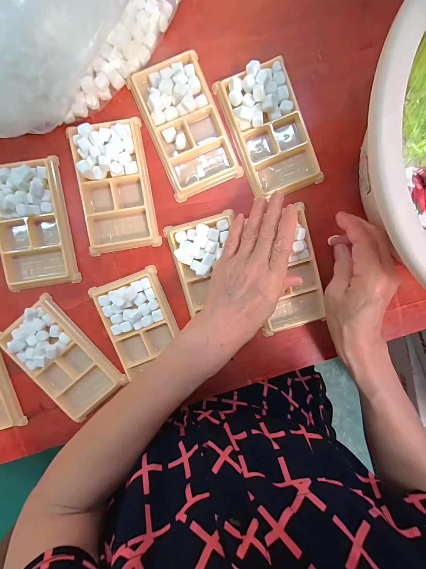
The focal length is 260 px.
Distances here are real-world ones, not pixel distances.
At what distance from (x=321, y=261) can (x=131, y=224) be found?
0.222 meters

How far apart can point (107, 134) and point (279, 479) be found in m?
0.359

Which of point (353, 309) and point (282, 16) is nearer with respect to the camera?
point (353, 309)

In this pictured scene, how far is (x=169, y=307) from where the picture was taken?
11.85 inches

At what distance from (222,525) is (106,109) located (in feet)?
1.264

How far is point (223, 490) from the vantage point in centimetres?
19.3

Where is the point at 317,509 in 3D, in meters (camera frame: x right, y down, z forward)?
(0.074, 0.159, 0.184)

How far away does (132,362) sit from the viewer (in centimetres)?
30.4

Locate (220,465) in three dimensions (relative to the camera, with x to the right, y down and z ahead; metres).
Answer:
(0.006, 0.144, 0.207)

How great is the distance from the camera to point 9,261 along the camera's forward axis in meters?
0.288

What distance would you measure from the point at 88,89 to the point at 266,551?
0.408 meters

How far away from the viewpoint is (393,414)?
26.4 cm

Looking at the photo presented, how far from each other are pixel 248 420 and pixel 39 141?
0.367 metres

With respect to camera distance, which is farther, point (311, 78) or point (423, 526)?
point (311, 78)

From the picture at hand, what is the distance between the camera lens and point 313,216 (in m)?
0.299

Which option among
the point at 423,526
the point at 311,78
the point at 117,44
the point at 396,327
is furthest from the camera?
the point at 396,327

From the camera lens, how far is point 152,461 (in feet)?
0.759

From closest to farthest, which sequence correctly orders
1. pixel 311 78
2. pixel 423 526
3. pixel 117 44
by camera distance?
pixel 423 526 < pixel 117 44 < pixel 311 78

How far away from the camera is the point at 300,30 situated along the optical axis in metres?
0.277

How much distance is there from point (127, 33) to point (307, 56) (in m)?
0.189

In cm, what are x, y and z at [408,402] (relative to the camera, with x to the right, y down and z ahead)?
(20.8, 12.6, 27.6)

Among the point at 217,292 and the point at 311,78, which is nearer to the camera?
the point at 217,292

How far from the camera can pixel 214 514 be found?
0.180 metres
